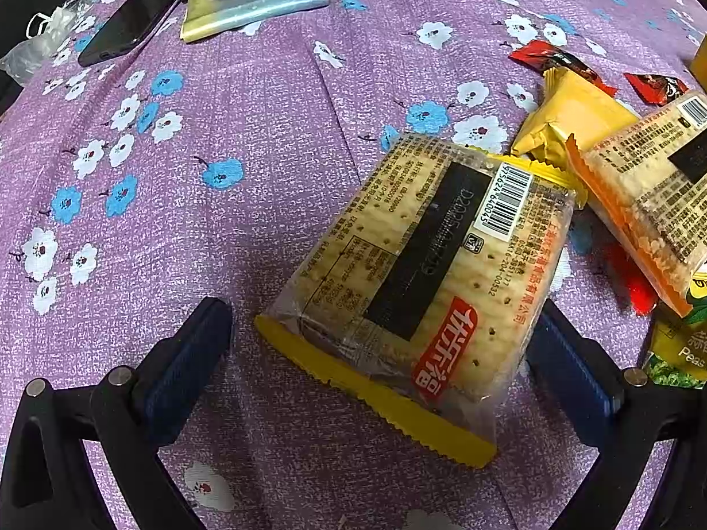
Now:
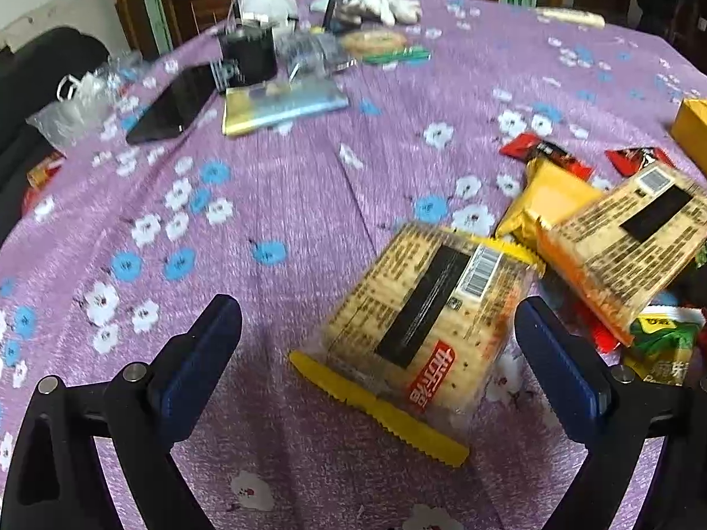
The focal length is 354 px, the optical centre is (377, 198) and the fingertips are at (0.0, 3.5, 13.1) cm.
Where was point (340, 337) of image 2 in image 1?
[317, 295]
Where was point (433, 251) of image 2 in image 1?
[440, 172]
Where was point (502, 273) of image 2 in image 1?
[534, 201]
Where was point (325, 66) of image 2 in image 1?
out of view
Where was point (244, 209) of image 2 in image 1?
[197, 123]
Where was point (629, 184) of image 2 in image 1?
[671, 109]
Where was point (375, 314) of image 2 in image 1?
[364, 261]
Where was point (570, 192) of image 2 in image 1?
[600, 110]
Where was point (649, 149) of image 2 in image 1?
[673, 79]
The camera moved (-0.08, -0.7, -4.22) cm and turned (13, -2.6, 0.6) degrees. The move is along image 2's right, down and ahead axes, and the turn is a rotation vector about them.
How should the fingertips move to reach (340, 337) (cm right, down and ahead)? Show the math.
Match in image 1: (317, 295)
Lens distortion: too large to triangulate
Estimated depth ~ 13.4 cm
Right of the camera ~ -1.5 cm
Down from the camera ~ 5.6 cm
Offset = (right, down, depth) - fingertips = (-1.5, 5.6, 13.4) - (0.0, 3.5, 13.1) = (-1.5, 2.1, 0.3) cm
Between the fingers? no
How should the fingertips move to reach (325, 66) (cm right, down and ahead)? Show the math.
Match in image 1: out of view, so can't triangulate
Estimated depth ~ 32.7 cm
Right of the camera ~ -5.1 cm
Down from the camera ~ -12.9 cm
Offset = (right, down, depth) - fingertips = (-5.1, -12.9, 32.7) - (0.0, 3.5, 13.1) = (-5.1, -16.4, 19.6) cm
Between the fingers? no
